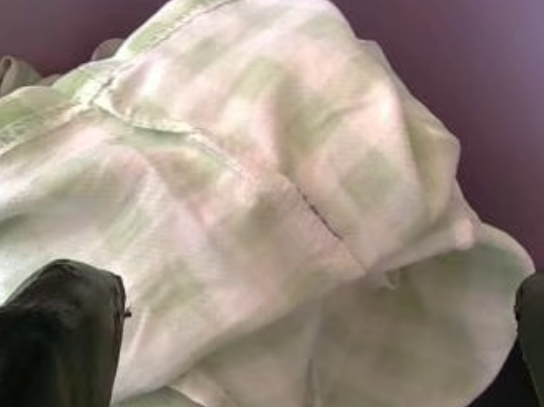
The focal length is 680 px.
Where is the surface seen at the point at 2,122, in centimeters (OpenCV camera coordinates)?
(-7.3, -2.2, 18.3)

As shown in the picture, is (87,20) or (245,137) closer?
(245,137)

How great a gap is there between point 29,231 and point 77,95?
0.142ft

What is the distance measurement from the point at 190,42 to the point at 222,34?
0.033ft

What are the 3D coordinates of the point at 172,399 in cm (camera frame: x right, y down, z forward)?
(-2.5, 5.0, 16.7)

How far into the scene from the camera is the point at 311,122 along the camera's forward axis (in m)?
0.19

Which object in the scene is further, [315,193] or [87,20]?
[87,20]

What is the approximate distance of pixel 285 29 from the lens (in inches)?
8.29

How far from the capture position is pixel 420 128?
7.82 inches

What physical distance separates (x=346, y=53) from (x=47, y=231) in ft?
0.33

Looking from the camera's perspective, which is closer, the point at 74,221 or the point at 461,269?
the point at 74,221

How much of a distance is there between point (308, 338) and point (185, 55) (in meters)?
0.09

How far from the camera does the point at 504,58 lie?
27.5 centimetres

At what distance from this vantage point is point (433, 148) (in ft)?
0.65

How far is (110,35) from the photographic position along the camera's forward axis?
0.840 feet

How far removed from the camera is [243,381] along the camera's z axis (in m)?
0.17

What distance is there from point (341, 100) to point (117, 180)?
0.07 m

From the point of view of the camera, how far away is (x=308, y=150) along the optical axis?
0.617ft

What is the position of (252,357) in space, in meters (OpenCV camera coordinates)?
(-0.005, 0.041, 0.178)

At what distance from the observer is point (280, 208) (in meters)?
0.18

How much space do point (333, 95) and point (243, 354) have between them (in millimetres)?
78
